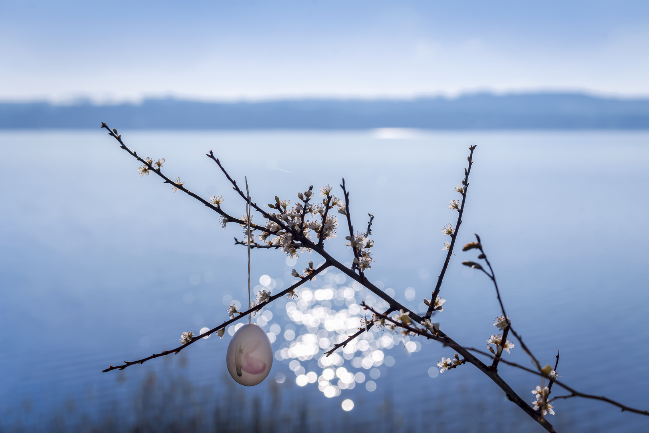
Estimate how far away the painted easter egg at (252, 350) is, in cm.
76.0
